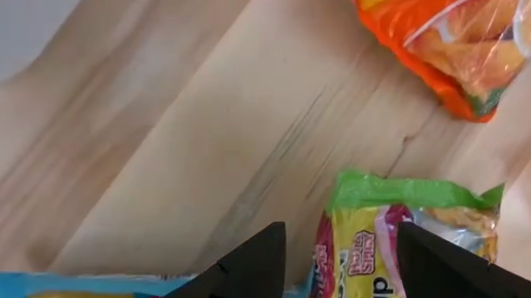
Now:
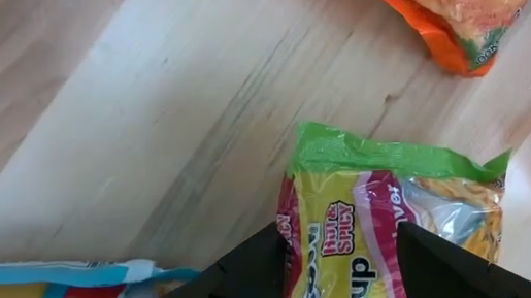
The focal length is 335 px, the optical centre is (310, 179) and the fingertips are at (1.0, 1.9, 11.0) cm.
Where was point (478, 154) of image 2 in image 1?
[480, 185]
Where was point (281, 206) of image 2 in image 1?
[320, 237]
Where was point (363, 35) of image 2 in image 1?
[387, 88]
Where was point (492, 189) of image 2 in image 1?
[488, 216]
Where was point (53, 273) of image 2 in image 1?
[137, 285]
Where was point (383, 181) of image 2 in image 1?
[398, 213]
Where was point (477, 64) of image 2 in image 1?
[482, 114]
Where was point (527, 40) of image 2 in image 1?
[523, 89]
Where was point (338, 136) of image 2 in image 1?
[364, 178]
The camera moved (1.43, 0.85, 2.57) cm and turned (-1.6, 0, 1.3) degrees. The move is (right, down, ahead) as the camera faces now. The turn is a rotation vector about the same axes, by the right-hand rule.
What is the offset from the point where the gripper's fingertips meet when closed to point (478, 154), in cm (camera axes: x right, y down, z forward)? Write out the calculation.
In image 1: (480, 185)
Lens distortion: small
With the camera's turn undone = (480, 185) rotated by (1.6, 0, -1.3) degrees = (480, 172)
Parallax in y = 172 − 154 = 18 px
Pixels from centre = 172 − 179 = -7 px
Depth = (focal length × move down − pixels from centre × move ahead) ÷ parallax = (335 × 0.85 − (-7) × 2.57) ÷ 18 = (284.75 − (-17.99)) ÷ 18 = 302.74 ÷ 18 = 16.8 cm
Right of the camera = (x − centre x) × depth ÷ focal length = (478 − 310) × 16.8 ÷ 335 = 8.4 cm
Down from the camera = (y − centre y) × depth ÷ focal length = (154 − 179) × 16.8 ÷ 335 = -1.3 cm
Offset = (right, down, depth) − fingertips = (8.4, -1.3, 16.8) − (1.0, 1.9, 11.0) = (7.4, -3.2, 5.8) cm
Would the fingertips close on that exact spot? no
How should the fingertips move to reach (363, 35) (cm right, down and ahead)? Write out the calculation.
In image 1: (387, 88)
Lens distortion: small
With the camera's turn undone = (387, 88) rotated by (1.6, 0, -1.3) degrees = (385, 76)
Parallax in y = 76 − 35 = 41 px
Pixels from centre = 76 − 179 = -103 px
Depth = (focal length × move down − pixels from centre × move ahead) ÷ parallax = (335 × 0.85 − (-103) × 2.57) ÷ 41 = (284.75 − (-264.71)) ÷ 41 = 549.46 ÷ 41 = 13.4 cm
Right of the camera = (x − centre x) × depth ÷ focal length = (363 − 310) × 13.4 ÷ 335 = 2.1 cm
Down from the camera = (y − centre y) × depth ÷ focal length = (35 − 179) × 13.4 ÷ 335 = -5.8 cm
Offset = (right, down, depth) − fingertips = (2.1, -5.8, 13.4) − (1.0, 1.9, 11.0) = (1.1, -7.7, 2.4) cm
Would the fingertips close on that exact spot? no
